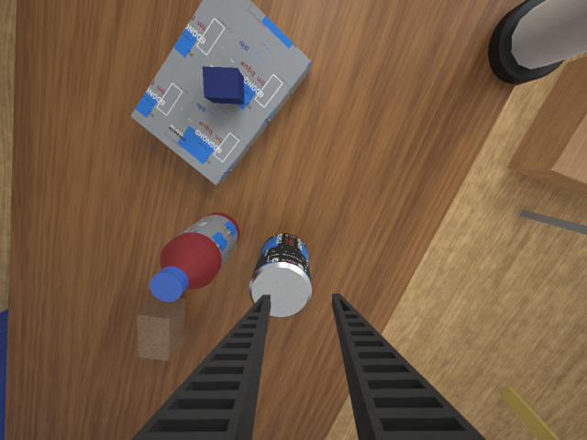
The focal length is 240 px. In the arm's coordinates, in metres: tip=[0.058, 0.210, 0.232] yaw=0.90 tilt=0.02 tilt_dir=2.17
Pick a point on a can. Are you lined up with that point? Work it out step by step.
Can: pixel (282, 275)
Going straight down, the gripper lands at: (298, 222)
Gap right in the picture ≈ -0.020 m
Gap up in the picture ≈ -0.030 m
Picture right, in the arm's axes = (cos(yaw), sin(yaw)) = (cos(0.90), sin(0.90)) = (0.622, 0.783)
Picture up, in the arm's axes = (-sin(yaw), cos(yaw)) = (-0.783, 0.622)
Move = gap right × picture right + gap up × picture up = -0.020 × (0.622, 0.783) + (-0.030) × (-0.783, 0.622) = (0.011, -0.034) m
Target = tip + move = (0.058, 0.210) + (0.011, -0.034) = (0.069, 0.176) m
Distance to move = √(0.011² + (-0.034)²) = 0.036 m
Lined up (within 0.02 m)? 0.036 ≥ 0.02, so no
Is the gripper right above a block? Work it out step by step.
Block: pixel (223, 85)
Going straight down, the gripper lands at: (298, 222)
Gap right in the picture ≈ -0.079 m
Gap up in the picture ≈ 0.176 m
Picture right, in the arm's axes = (cos(yaw), sin(yaw)) = (cos(0.90), sin(0.90)) = (0.622, 0.783)
Picture up, in the arm's axes = (-sin(yaw), cos(yaw)) = (-0.783, 0.622)
Move = gap right × picture right + gap up × picture up = -0.079 × (0.622, 0.783) + 0.176 × (-0.783, 0.622) = (-0.187, 0.048) m
Target = tip + move = (0.058, 0.210) + (-0.187, 0.048) = (-0.129, 0.258) m
Distance to move = √((-0.187)² + 0.048²) = 0.193 m
Lined up (within 0.02 m)? 0.193 ≥ 0.02, so no
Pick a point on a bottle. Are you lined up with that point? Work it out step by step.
Bottle: pixel (194, 256)
Going straight down, the gripper lands at: (298, 222)
Gap right in the picture ≈ -0.109 m
Gap up in the picture ≈ 0.004 m
Picture right, in the arm's axes = (cos(yaw), sin(yaw)) = (cos(0.90), sin(0.90)) = (0.622, 0.783)
Picture up, in the arm's axes = (-sin(yaw), cos(yaw)) = (-0.783, 0.622)
Move = gap right × picture right + gap up × picture up = -0.109 × (0.622, 0.783) + 0.004 × (-0.783, 0.622) = (-0.071, -0.083) m
Target = tip + move = (0.058, 0.210) + (-0.071, -0.083) = (-0.013, 0.127) m
Distance to move = √((-0.071)² + (-0.083)²) = 0.109 m
Lined up (within 0.02 m)? 0.109 ≥ 0.02, so no
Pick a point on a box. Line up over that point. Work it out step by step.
Box: pixel (160, 328)
Going straight down, the gripper lands at: (298, 222)
Gap right in the picture ≈ -0.212 m
Gap up in the picture ≈ -0.144 m
Picture right, in the arm's axes = (cos(yaw), sin(yaw)) = (cos(0.90), sin(0.90)) = (0.622, 0.783)
Picture up, in the arm's axes = (-sin(yaw), cos(yaw)) = (-0.783, 0.622)
Move = gap right × picture right + gap up × picture up = -0.212 × (0.622, 0.783) + (-0.144) × (-0.783, 0.622) = (-0.019, -0.256) m
Target = tip + move = (0.058, 0.210) + (-0.019, -0.256) = (0.039, -0.046) m
Distance to move = √((-0.019)² + (-0.256)²) = 0.257 m
Lined up to begin with (within 0.02 m)? 0.257 ≥ 0.02, so no
